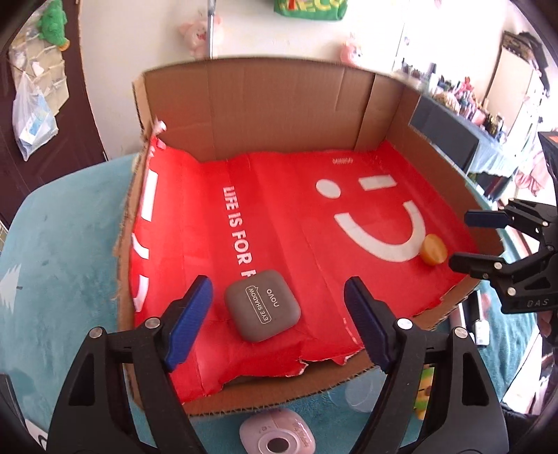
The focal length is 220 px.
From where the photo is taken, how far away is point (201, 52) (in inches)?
25.98

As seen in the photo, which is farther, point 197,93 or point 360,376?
point 197,93

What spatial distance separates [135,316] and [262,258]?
117mm

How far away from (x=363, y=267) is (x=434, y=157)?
0.646 feet

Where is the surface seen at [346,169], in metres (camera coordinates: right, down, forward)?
(0.099, -0.075, 0.288)

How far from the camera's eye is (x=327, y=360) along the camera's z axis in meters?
0.128

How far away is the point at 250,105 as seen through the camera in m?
0.221

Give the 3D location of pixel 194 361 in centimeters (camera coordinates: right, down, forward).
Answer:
(-5.7, 9.5, 11.7)

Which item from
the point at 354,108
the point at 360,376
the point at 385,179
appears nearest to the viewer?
the point at 360,376

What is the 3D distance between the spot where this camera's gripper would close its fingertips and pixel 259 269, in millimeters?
53

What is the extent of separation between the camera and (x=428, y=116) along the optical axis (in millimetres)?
874

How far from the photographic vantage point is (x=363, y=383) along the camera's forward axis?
0.127 m

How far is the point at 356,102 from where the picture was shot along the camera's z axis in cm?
24.9

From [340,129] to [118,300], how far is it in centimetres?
31.7

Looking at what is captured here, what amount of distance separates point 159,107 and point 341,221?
0.774ft

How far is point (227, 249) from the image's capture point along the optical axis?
19.0 cm

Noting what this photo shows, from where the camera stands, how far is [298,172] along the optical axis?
26.6 cm

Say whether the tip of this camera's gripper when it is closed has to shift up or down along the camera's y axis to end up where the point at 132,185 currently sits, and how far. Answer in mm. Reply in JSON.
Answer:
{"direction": "up", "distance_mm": 64}

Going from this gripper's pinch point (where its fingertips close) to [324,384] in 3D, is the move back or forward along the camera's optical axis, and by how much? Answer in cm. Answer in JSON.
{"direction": "back", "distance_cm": 3.2}

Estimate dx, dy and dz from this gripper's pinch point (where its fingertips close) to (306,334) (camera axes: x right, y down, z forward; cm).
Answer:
(2.3, 5.1, 1.9)

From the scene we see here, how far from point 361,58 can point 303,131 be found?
0.984m

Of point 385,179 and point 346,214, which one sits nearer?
point 346,214

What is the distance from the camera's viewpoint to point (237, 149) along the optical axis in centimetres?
26.4

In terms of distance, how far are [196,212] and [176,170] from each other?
0.191ft

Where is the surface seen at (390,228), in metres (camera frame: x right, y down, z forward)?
(0.132, 0.007, 0.227)

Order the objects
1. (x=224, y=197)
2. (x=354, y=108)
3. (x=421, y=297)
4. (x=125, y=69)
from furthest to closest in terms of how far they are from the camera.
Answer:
(x=125, y=69)
(x=354, y=108)
(x=224, y=197)
(x=421, y=297)

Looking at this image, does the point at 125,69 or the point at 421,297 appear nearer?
the point at 421,297
